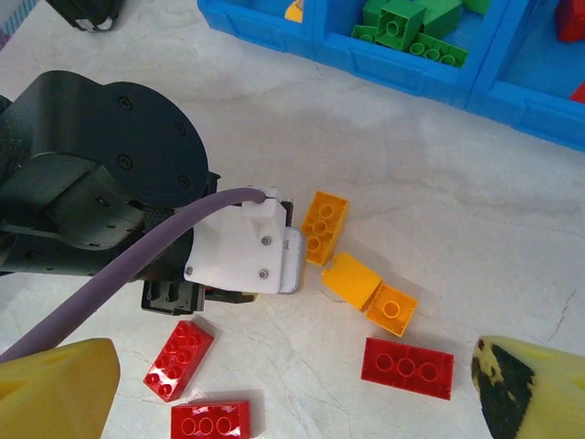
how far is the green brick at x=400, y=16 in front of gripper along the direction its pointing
About 301 millimeters.
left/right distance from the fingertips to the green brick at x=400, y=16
Approximately 98 millimeters right.
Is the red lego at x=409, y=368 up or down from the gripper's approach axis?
It's down.
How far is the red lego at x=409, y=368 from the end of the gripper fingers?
Looks like 212 millimeters.
